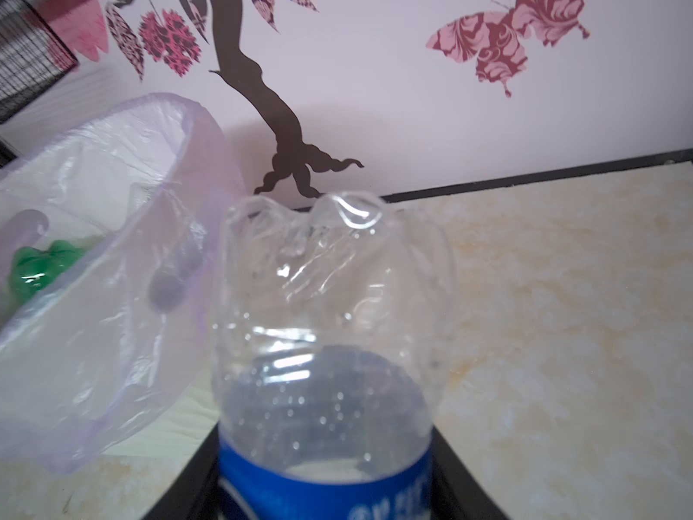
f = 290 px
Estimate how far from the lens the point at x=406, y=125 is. About 468 mm
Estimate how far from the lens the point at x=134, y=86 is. About 440 mm
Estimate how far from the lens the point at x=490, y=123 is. About 457 mm
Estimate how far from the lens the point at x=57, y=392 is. About 128 mm
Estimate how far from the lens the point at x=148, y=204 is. About 142 mm
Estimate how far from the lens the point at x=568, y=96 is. About 424 mm
